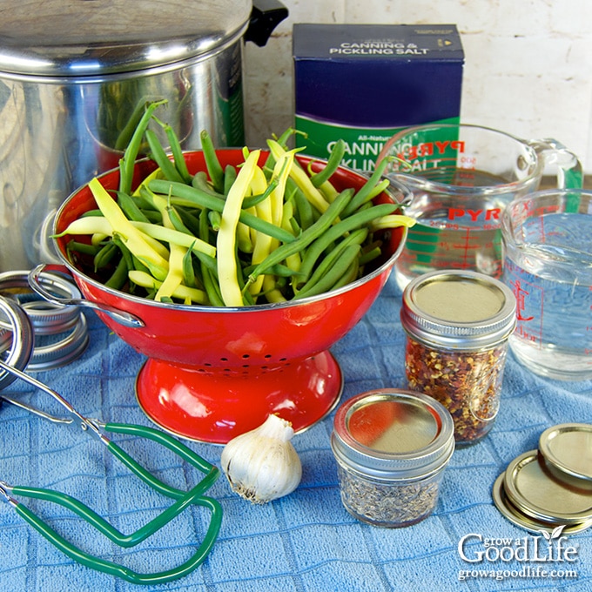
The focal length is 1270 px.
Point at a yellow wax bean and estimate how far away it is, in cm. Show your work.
Pixel: (230, 233)
Opposite edges: (225, 303), (252, 151)
Span in pixels = √((252 - 225)² + (303 - 151)²) = 154 px
True span ≈ 9.6 cm
Depth = focal length · true span / span in pixels = 1270 · 9.6 / 154 = 79.2 cm
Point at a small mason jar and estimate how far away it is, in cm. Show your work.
Pixel: (458, 344)
Opposite edges: (449, 271), (470, 443)
Span in pixels = √((470 - 449)² + (443 - 271)²) = 173 px
True span ≈ 11.3 cm
Depth = focal length · true span / span in pixels = 1270 · 11.3 / 173 = 83.0 cm
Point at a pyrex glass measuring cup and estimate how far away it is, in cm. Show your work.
Pixel: (466, 191)
Opposite edges: (394, 266), (551, 139)
Span in pixels = √((551 - 394)² + (266 - 139)²) = 202 px
True span ≈ 15.8 cm
Depth = focal length · true span / span in pixels = 1270 · 15.8 / 202 = 99.3 cm
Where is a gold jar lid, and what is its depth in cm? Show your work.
Pixel: (393, 434)
Opposite edges: (333, 432), (454, 438)
Span in pixels = √((454 - 333)² + (438 - 432)²) = 121 px
True span ≈ 7.3 cm
Depth = focal length · true span / span in pixels = 1270 · 7.3 / 121 = 76.6 cm
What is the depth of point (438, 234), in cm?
98.3
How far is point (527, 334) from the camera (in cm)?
92.2
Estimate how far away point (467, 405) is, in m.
0.832
